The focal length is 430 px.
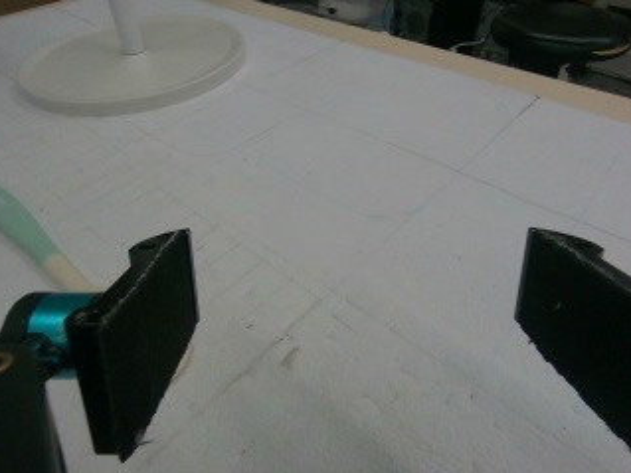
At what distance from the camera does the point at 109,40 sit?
0.44 meters

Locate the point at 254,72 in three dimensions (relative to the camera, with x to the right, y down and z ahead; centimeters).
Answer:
(-5.6, -14.9, 38.9)

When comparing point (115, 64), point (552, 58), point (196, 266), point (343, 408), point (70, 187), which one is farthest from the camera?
point (552, 58)

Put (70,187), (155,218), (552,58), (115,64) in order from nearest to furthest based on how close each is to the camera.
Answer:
(155,218) → (70,187) → (115,64) → (552,58)

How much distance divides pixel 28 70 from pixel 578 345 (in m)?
0.47

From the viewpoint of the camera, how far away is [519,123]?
0.31 m

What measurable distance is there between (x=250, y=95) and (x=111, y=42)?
0.19 metres

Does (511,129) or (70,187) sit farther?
(511,129)

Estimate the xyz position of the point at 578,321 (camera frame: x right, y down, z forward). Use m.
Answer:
(0.051, 0.017, 0.084)

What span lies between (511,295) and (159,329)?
0.548 feet

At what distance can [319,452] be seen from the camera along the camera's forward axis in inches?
5.95

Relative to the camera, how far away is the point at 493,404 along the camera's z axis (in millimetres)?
162

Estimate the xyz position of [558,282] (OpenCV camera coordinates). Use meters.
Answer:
(0.050, 0.009, 0.089)

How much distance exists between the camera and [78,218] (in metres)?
0.25

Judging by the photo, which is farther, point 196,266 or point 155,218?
point 155,218

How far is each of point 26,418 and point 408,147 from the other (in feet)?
0.90

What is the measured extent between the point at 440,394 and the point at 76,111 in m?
0.34

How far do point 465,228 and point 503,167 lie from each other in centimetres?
6.7

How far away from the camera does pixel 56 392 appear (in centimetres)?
17.0

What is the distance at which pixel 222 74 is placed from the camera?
0.37 meters

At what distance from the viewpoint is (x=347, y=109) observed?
1.089 ft

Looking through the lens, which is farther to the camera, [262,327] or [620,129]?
[620,129]

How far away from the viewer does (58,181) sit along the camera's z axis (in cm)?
27.7
